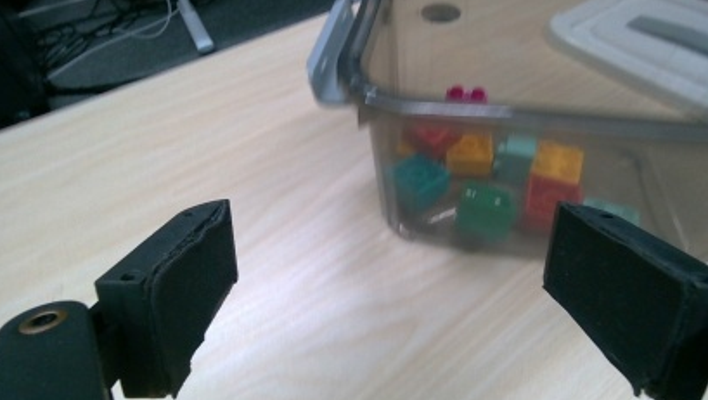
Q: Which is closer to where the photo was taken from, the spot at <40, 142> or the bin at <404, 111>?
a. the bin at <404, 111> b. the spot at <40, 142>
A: a.
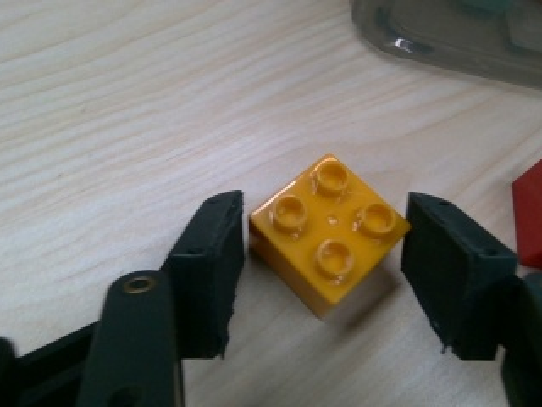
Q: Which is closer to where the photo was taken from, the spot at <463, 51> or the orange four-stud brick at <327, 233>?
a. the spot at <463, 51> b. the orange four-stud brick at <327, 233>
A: b.
